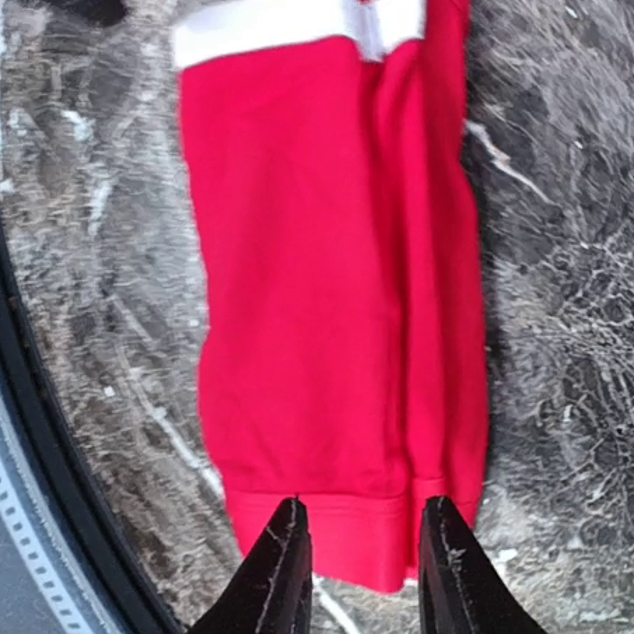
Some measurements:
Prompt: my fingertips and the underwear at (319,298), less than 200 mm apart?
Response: Yes.

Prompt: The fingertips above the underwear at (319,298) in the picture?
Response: No.

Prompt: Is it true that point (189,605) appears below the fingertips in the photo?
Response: Yes.

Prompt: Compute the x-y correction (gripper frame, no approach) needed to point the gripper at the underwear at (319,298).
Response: 13 mm left; 28 mm up.

